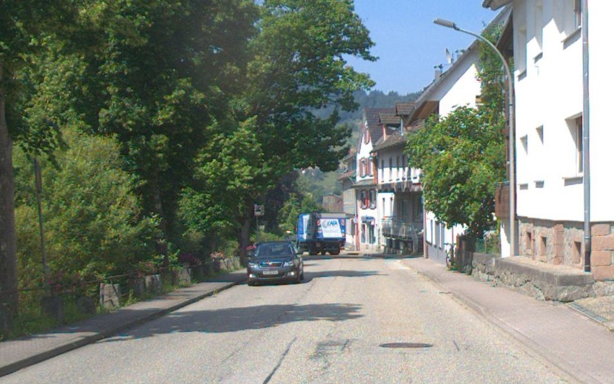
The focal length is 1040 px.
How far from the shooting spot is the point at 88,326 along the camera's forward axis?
64.4ft

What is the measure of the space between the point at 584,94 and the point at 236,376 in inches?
473

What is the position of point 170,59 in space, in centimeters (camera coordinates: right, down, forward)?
(-452, -419, 3582)

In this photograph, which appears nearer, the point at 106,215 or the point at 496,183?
the point at 106,215

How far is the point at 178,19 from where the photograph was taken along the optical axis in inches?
1401

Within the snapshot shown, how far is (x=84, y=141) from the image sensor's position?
105ft

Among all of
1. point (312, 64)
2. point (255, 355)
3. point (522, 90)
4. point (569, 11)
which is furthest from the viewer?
point (312, 64)

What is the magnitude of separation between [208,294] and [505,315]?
12.7 metres

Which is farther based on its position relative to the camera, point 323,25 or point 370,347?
point 323,25

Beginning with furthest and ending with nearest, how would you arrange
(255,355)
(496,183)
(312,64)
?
(312,64)
(496,183)
(255,355)

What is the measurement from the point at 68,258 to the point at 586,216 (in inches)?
489

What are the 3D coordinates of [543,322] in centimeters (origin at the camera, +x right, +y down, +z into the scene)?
(419, 221, 1815)

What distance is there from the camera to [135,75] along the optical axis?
3482 centimetres

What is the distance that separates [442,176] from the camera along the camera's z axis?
36168 millimetres

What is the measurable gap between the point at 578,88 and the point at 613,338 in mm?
8474

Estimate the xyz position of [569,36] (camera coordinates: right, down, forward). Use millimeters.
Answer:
(5994, -3395, 23541)

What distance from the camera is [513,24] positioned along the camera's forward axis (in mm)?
30932

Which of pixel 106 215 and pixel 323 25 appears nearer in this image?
pixel 106 215

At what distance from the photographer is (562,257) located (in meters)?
24.0

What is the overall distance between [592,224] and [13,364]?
12.0 m

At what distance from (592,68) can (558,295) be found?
4441 mm

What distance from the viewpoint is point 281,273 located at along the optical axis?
35.9 metres

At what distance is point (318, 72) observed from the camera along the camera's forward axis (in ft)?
218
